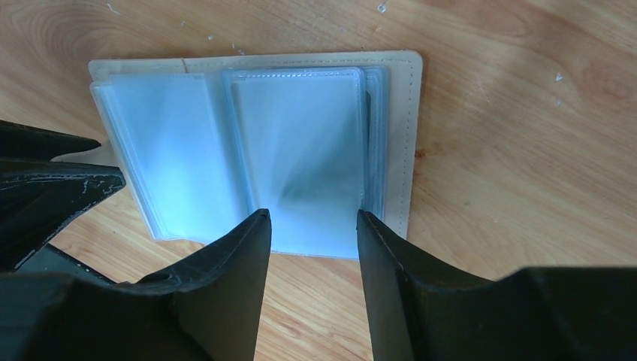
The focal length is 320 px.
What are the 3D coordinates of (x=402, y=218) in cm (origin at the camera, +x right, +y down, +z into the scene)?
(4.2, 1.9, 15.6)

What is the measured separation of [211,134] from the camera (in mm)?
153

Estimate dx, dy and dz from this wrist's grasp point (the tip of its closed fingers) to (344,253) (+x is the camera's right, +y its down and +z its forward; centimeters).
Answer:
(2.1, 2.1, 1.7)

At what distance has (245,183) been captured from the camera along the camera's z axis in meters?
0.163

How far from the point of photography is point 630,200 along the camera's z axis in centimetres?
12.5

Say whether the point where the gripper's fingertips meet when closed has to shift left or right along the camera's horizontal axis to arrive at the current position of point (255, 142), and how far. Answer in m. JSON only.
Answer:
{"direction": "left", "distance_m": 0.022}

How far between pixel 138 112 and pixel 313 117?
0.092 m

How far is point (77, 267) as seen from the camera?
0.254m

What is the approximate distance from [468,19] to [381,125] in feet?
0.160

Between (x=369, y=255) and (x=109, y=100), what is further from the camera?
(x=109, y=100)

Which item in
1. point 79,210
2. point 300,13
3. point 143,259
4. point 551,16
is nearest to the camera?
point 551,16

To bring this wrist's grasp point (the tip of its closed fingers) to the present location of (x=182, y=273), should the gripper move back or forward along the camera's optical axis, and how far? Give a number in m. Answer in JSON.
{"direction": "back", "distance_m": 0.074}

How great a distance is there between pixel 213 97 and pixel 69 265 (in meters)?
0.214

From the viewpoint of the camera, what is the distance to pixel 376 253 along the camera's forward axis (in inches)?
4.08

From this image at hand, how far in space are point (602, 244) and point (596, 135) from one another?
0.164 feet

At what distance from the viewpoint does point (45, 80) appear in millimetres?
182

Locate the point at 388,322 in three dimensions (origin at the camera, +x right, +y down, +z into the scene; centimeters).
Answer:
(2.0, 4.0, 8.9)

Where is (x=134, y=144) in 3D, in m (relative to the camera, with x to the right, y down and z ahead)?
(-0.096, -0.018, 0.171)

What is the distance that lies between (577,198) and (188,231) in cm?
19.0

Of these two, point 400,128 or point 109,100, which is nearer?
point 400,128

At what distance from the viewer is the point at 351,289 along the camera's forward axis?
0.610 feet

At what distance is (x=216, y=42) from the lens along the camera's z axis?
0.144 metres

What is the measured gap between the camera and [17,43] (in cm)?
17.6

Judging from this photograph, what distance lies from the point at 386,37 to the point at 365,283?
97mm

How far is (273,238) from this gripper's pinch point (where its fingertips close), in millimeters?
31

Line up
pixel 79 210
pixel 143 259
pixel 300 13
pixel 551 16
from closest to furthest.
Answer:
1. pixel 551 16
2. pixel 300 13
3. pixel 79 210
4. pixel 143 259
